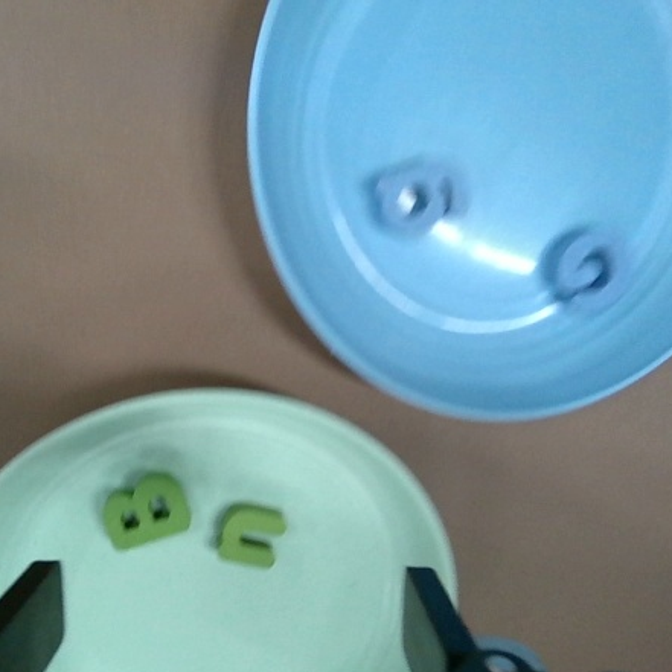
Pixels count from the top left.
[request] How far is the green hook in front of your fingers, counting only the gripper's forward direction?
[reply] Measured along the approach axis, the fingertips are short of the green hook by 65 millimetres.
